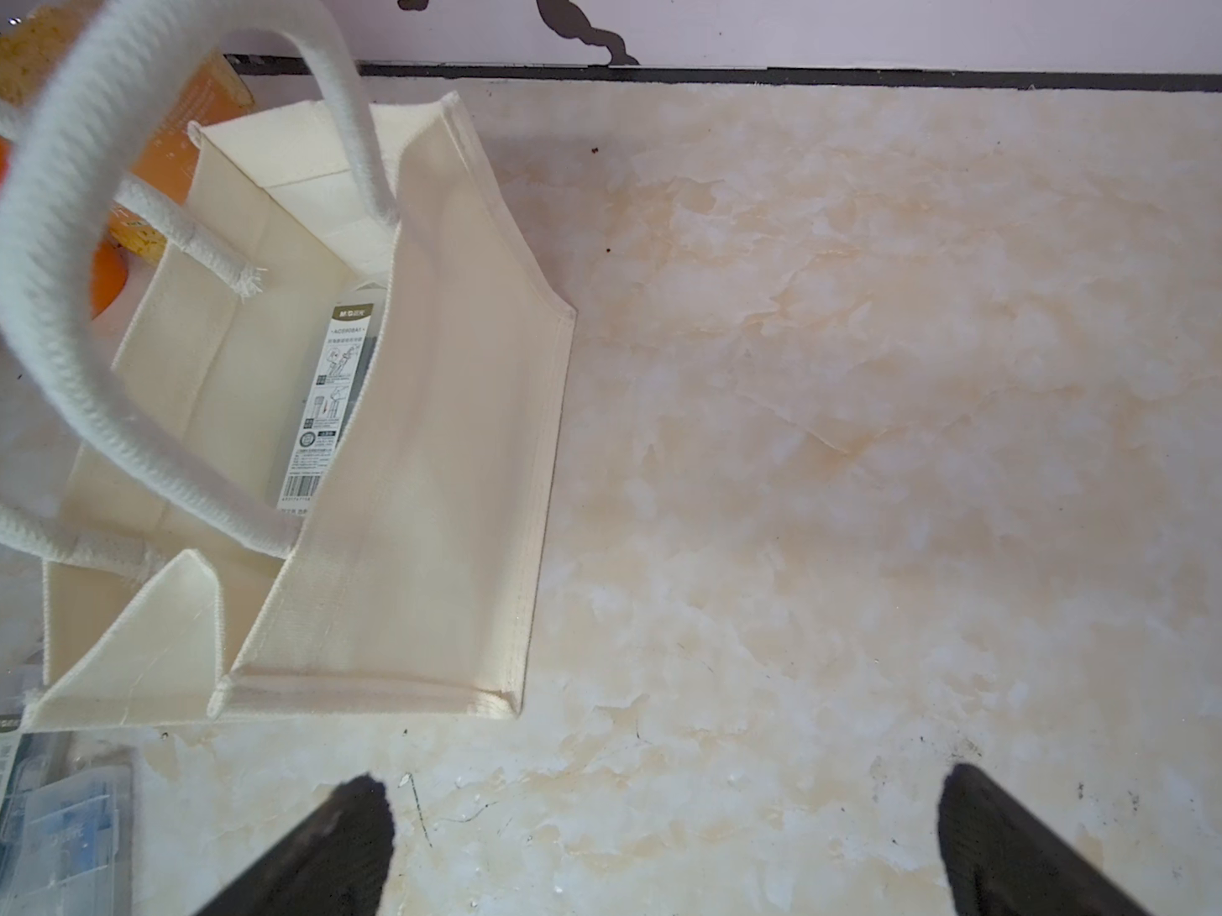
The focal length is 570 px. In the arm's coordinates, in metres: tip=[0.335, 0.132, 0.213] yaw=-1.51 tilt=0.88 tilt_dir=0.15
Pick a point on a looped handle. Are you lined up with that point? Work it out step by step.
Looped handle: pixel (127, 68)
Going straight down, the gripper lands at: (714, 772)
Error right in the picture ≈ -0.081 m
Error up in the picture ≈ 0.100 m
Picture right, in the arm's axes = (cos(yaw), sin(yaw)) = (cos(-1.51), sin(-1.51)) = (0.061, -0.998)
Picture up, in the arm's axes = (-sin(yaw), cos(yaw)) = (0.998, 0.061)
Move = error right × picture right + error up × picture up = -0.081 × (0.061, -0.998) + 0.100 × (0.998, 0.061) = (0.095, 0.087) m
Goal = tip + move = (0.335, 0.132) + (0.095, 0.087) = (0.430, 0.219) m
Length of the move = √(0.095² + 0.087²) = 0.129 m
Lined up (within 0.02 m)? 0.129 ≥ 0.02, so no
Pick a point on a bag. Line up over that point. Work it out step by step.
Bag: pixel (362, 606)
Going straight down, the gripper lands at: (714, 772)
Error right in the picture ≈ -0.123 m
Error up in the picture ≈ 0.054 m
Picture right, in the arm's axes = (cos(yaw), sin(yaw)) = (cos(-1.51), sin(-1.51)) = (0.061, -0.998)
Picture up, in the arm's axes = (-sin(yaw), cos(yaw)) = (0.998, 0.061)
Move = error right × picture right + error up × picture up = -0.123 × (0.061, -0.998) + 0.054 × (0.998, 0.061) = (0.046, 0.126) m
Goal = tip + move = (0.335, 0.132) + (0.046, 0.126) = (0.381, 0.258) m
Length of the move = √(0.046² + 0.126²) = 0.134 m
Lined up to begin with (within 0.02 m)? 0.134 ≥ 0.02, so no
